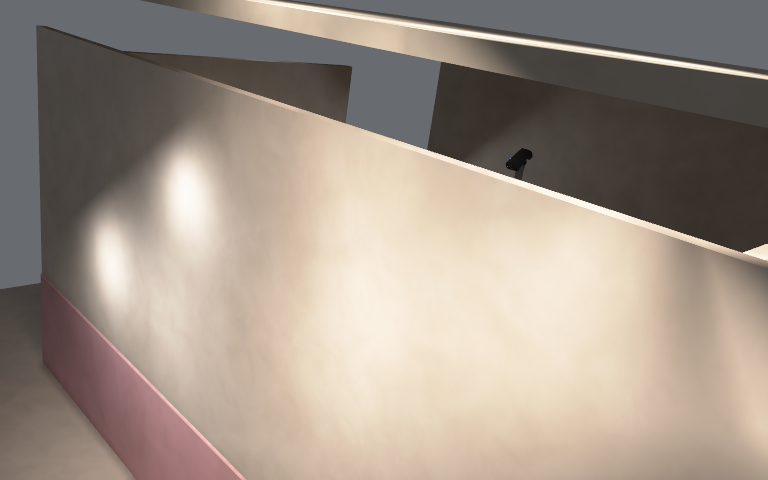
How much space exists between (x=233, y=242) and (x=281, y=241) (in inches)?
11.38

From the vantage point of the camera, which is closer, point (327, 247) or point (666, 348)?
point (666, 348)

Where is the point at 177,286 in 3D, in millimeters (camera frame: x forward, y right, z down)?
(2734, -820, 185)

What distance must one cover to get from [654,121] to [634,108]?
0.557ft

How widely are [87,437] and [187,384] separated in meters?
1.131

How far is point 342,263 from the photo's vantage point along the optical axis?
6.452 ft

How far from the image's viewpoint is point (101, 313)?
3361 millimetres

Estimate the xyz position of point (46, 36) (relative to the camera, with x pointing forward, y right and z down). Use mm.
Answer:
(3435, -1684, -1016)

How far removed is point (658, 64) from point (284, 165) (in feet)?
3.656

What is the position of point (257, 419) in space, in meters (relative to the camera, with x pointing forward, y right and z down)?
(2.415, -0.444, 0.630)

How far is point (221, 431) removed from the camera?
2618mm

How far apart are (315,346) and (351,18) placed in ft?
3.197

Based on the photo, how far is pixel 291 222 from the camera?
212.2 cm

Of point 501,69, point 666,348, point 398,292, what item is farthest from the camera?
point 398,292

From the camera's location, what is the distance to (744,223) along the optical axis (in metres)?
4.261

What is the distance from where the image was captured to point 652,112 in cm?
459.4

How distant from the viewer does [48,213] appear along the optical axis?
3742 millimetres

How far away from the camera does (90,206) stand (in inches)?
129.62

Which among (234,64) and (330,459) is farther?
(234,64)

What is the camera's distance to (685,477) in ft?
4.274

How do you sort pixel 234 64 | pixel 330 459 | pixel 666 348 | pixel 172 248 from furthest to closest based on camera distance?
pixel 234 64
pixel 172 248
pixel 330 459
pixel 666 348

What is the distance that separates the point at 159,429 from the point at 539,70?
7.893 feet

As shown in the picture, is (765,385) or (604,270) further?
(604,270)
